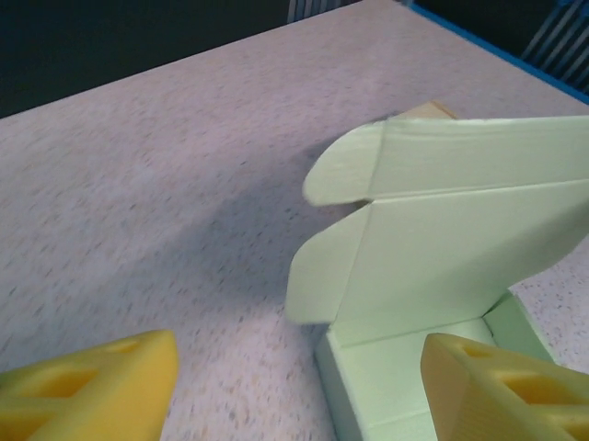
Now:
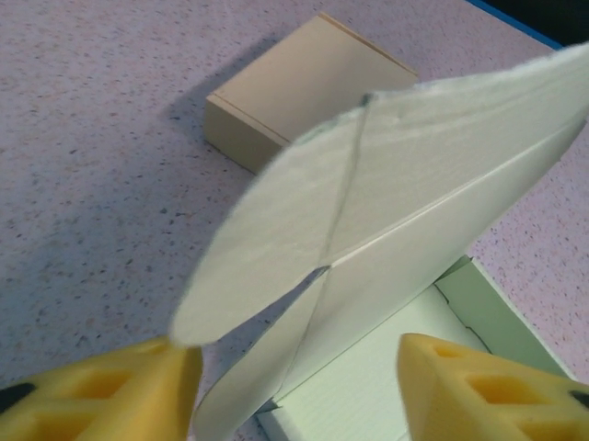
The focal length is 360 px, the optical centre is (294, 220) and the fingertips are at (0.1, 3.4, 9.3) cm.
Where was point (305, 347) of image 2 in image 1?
[355, 280]
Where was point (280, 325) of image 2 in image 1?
[342, 225]
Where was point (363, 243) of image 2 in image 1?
[394, 195]
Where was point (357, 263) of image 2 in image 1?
[388, 211]
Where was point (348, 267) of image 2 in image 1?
[382, 210]
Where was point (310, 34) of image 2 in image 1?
[419, 111]
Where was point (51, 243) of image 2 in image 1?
[218, 211]
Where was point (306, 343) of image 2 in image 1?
[356, 273]
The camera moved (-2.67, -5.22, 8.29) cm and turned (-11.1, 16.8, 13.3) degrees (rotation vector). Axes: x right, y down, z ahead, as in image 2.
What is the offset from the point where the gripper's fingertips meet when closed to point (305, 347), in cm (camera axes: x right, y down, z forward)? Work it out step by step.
Match in image 1: (355, 280)
Lens distortion: small
With the camera's turn undone = (355, 280) rotated by (11.1, -16.8, -13.3) degrees = (253, 206)
Disparity in y = 206 − 347 = -141 px
Pixels from centre = 206 − 220 = -14 px
Depth = (focal length × move down − pixels from centre × move ahead) ÷ disparity = (360 × (-5.22) − (-14) × 8.29) ÷ (-141) = (-1879.2 − (-116.06)) ÷ (-141) = -1763.14 ÷ (-141) = 12.5 cm
Right of the camera = (x − centre x) × depth ÷ focal length = (305 − 294) × 12.5 ÷ 360 = 0.4 cm
Down from the camera = (y − centre y) × depth ÷ focal length = (347 − 220) × 12.5 ÷ 360 = 4.4 cm
Offset = (right, down, depth) − fingertips = (0.4, 4.4, 12.5) − (0.1, 3.4, 9.3) = (0.3, 1.0, 3.2) cm
Between the fingers? no
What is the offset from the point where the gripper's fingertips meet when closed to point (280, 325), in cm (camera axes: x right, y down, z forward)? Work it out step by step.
Match in image 1: (342, 225)
Lens distortion: small
With the camera's turn undone = (342, 225) rotated by (11.1, -16.8, -13.3) degrees = (228, 156)
Disparity in y = 156 − 325 = -169 px
Pixels from centre = 156 − 220 = -64 px
Depth = (focal length × move down − pixels from centre × move ahead) ÷ disparity = (360 × (-5.22) − (-64) × 8.29) ÷ (-169) = (-1879.2 − (-530.56)) ÷ (-169) = -1348.64 ÷ (-169) = 8.0 cm
Right of the camera = (x − centre x) × depth ÷ focal length = (280 − 294) × 8.0 ÷ 360 = -0.3 cm
Down from the camera = (y − centre y) × depth ÷ focal length = (325 − 220) × 8.0 ÷ 360 = 2.3 cm
Offset = (right, down, depth) − fingertips = (-0.3, 2.3, 8.0) − (0.1, 3.4, 9.3) = (-0.4, -1.1, -1.3) cm
Between the fingers? maybe
